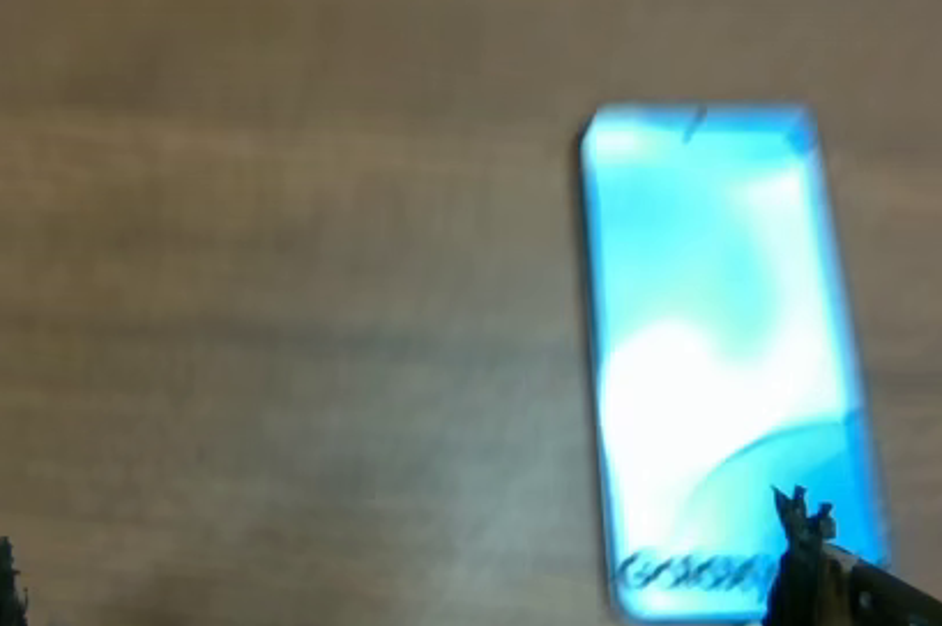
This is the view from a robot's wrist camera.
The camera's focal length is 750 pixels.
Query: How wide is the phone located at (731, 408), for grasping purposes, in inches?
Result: 3.3 inches.
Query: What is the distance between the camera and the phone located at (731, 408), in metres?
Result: 0.222 metres.
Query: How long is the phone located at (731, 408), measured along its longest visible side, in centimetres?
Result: 16.5 centimetres.
